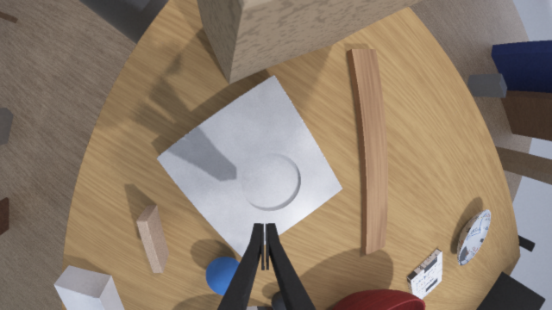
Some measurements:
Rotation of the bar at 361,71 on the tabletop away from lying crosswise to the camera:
80 deg
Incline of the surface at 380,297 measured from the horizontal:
66 deg
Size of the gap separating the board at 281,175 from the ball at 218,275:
6 millimeters
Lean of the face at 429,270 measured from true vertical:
89 deg
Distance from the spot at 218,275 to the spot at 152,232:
70 millimeters
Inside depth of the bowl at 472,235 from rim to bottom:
25 millimeters
